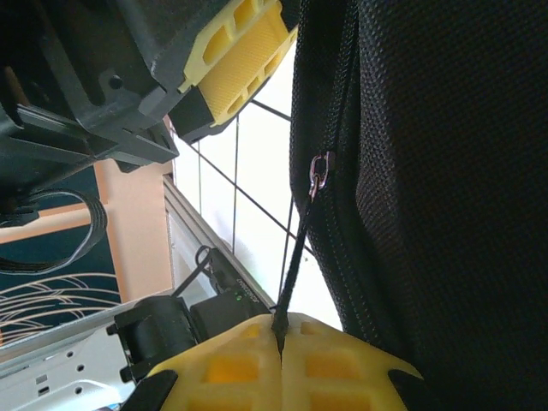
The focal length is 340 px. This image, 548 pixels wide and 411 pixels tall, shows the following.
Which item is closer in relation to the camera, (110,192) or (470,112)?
(470,112)

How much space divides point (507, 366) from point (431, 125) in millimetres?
50

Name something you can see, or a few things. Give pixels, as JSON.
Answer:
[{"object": "black zip pull cord", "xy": [298, 248]}, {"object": "metal slider", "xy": [318, 175]}]

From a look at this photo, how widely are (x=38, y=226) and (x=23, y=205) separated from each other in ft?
1.681

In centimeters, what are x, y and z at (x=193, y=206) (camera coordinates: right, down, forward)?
(-12.1, -0.4, 51.5)

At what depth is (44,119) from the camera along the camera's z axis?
73 mm

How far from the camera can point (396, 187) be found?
0.224ft

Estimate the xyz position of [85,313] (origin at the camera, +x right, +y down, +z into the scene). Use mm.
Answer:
(-373, 207, 664)

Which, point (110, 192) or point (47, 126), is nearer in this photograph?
point (47, 126)

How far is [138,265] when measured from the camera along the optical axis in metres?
0.685

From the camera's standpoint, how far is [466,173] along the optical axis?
6.4 cm

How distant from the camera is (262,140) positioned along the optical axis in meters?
0.312

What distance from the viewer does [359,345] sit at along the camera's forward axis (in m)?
0.071

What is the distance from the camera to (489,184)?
0.064 m

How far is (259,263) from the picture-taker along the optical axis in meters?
0.377

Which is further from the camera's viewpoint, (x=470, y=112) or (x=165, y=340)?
(x=165, y=340)

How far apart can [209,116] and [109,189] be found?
512 mm

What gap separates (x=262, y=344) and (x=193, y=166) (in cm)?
42.9
